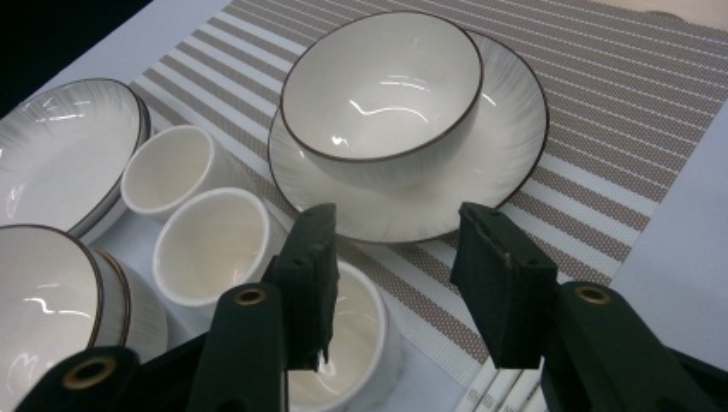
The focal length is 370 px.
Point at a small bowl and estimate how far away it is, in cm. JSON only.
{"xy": [347, 373], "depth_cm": 20.3}
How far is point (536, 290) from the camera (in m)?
0.071
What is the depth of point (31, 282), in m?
0.199
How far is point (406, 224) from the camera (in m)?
0.232
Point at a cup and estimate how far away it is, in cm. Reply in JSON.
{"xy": [182, 165], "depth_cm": 24.5}
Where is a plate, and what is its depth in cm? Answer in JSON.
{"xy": [406, 215], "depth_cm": 23.8}
